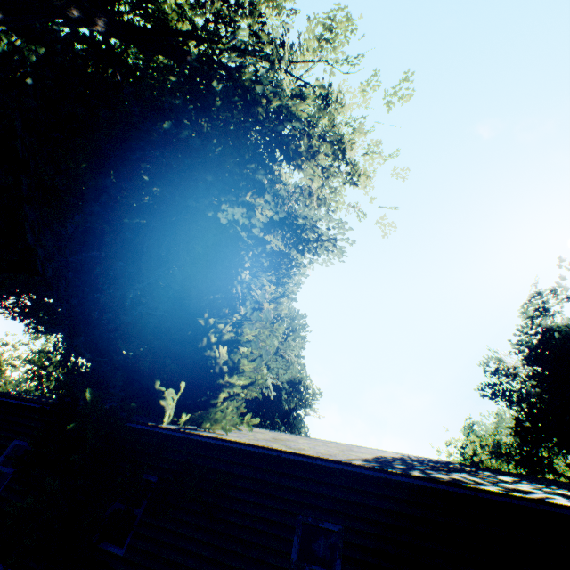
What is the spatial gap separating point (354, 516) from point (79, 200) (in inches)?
511

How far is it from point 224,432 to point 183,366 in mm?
2583

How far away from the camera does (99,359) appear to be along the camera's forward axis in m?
9.67

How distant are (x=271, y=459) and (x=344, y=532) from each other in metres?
2.17

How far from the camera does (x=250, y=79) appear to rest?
6.92 meters

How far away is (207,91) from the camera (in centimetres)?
790

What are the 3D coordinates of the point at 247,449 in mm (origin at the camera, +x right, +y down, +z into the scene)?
(-878, 3811, 6609)

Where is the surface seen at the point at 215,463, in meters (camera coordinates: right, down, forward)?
(-1.89, 4.83, 7.71)

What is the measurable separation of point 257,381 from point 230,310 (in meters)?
3.33

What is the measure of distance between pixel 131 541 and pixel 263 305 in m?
9.48

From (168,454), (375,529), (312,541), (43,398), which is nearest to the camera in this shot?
(375,529)

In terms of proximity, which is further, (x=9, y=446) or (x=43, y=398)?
(x=43, y=398)

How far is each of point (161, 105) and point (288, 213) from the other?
20.8 feet

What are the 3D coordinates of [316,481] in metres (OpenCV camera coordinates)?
(0.76, 4.75, 6.89)

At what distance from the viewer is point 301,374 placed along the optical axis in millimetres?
25234

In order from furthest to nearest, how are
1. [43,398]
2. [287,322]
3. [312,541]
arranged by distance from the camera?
[287,322]
[312,541]
[43,398]

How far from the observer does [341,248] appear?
1603 cm

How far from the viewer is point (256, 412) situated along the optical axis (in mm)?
22266

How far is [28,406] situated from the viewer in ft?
30.3

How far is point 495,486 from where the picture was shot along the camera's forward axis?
5.58m

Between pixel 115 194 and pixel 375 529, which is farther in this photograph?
pixel 115 194

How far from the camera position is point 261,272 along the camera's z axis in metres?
12.7

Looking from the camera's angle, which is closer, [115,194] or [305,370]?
[115,194]
